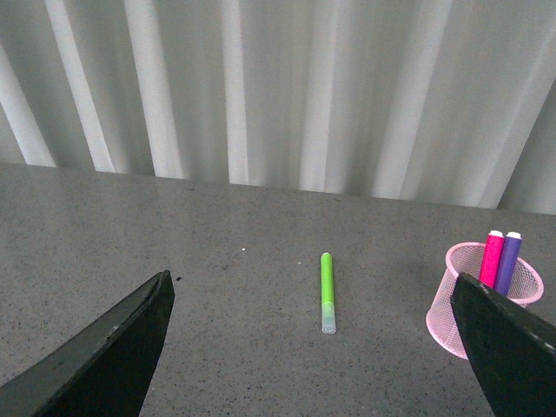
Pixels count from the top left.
| the green marker at (327, 278) offset left or right of the jaws | 6 centimetres right |
| end effector advance needed to reach the green marker at (327, 278) | 28 centimetres |
